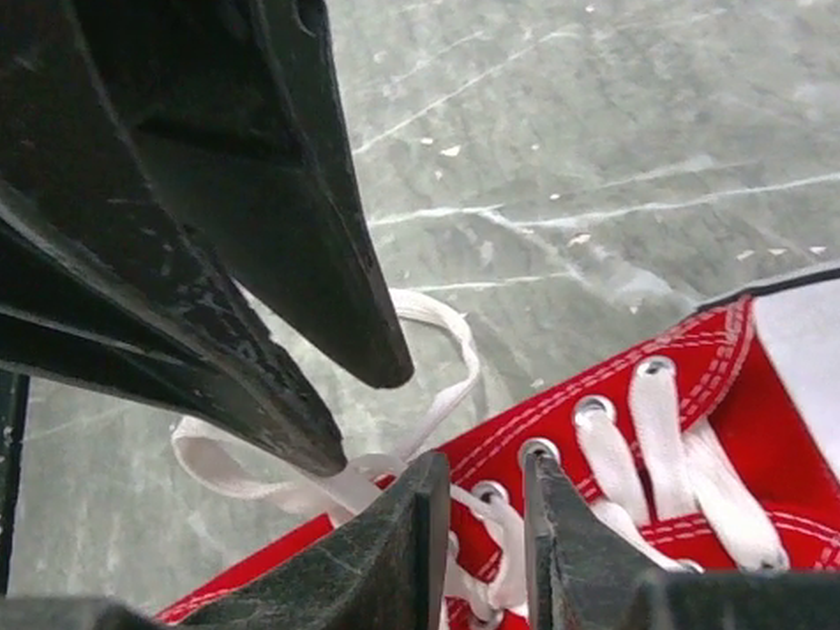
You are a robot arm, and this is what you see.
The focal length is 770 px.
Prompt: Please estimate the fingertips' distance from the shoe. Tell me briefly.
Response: The gap is 68 mm.

